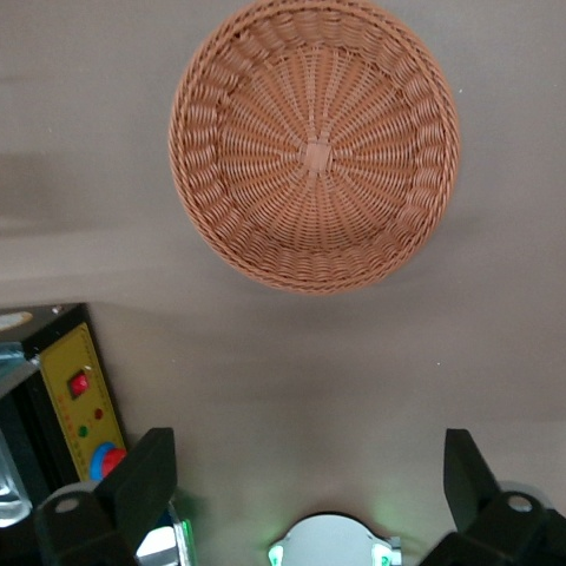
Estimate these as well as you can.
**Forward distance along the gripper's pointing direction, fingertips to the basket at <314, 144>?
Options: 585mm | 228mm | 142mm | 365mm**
365mm

